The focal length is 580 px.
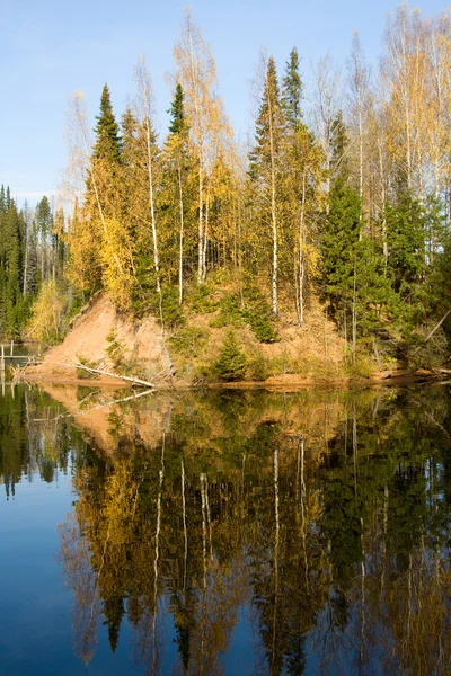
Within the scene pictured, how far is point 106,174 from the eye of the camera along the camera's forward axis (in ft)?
106

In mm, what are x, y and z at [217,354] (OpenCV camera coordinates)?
(-408, 788, 28078)

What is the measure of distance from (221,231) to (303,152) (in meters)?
6.11

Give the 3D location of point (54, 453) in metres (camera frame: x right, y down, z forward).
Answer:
(-4.24, 2.87, 14.47)

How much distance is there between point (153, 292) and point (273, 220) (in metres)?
7.09

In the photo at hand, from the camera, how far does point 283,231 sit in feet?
99.9

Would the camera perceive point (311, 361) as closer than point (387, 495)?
No

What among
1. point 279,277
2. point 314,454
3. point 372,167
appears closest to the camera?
point 314,454

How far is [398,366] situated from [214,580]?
77.1ft

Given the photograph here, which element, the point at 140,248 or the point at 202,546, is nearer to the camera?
the point at 202,546

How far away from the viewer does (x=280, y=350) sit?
28.3 metres

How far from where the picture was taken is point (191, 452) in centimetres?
1381

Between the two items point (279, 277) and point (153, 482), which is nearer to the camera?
point (153, 482)

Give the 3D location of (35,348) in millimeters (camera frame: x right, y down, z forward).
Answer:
(-17631, 994, 54031)

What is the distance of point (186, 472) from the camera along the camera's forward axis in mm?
11930

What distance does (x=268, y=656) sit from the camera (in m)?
5.70

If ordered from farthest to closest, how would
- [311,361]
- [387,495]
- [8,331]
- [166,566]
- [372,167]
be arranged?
[8,331], [372,167], [311,361], [387,495], [166,566]

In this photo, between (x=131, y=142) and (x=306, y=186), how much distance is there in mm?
9491

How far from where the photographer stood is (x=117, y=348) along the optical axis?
99.3ft

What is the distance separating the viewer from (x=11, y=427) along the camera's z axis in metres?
18.2

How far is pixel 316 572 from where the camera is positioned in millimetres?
7148

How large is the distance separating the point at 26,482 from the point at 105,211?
2304 centimetres

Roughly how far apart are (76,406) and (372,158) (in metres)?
26.2
